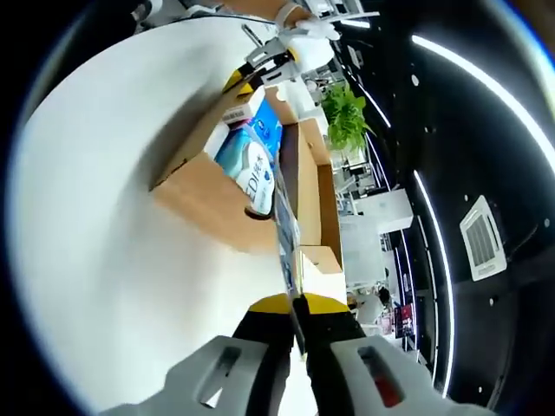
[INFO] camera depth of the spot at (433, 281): 3.15 m
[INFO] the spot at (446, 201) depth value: 2.56 m
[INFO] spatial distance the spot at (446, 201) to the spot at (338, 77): 4.69 m
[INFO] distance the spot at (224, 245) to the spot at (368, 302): 2.62 m
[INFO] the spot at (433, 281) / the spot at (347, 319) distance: 4.87 m
